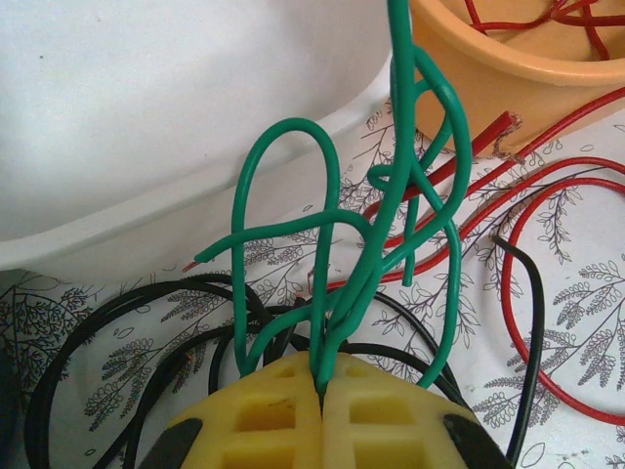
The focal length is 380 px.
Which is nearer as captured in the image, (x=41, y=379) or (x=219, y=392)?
(x=219, y=392)

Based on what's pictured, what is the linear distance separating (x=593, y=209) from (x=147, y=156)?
7.72 inches

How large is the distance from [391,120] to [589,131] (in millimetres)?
95

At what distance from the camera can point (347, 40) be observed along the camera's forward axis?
192 millimetres

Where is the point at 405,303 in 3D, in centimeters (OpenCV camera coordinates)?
(3.5, 2.6, 14.7)

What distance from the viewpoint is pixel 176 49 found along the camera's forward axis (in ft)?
0.62

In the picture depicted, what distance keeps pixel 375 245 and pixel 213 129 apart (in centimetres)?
13.1

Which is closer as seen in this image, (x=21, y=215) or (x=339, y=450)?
(x=339, y=450)

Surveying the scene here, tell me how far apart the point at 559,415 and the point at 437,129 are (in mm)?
120

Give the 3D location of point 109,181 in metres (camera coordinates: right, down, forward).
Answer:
(-0.088, -0.023, 0.161)

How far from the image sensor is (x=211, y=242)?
0.15m

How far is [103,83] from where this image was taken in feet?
0.59

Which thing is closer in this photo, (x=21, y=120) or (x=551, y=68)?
(x=551, y=68)

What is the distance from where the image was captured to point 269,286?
0.487 feet

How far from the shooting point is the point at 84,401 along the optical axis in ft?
0.43

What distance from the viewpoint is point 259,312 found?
0.14 metres

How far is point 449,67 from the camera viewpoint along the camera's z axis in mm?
136
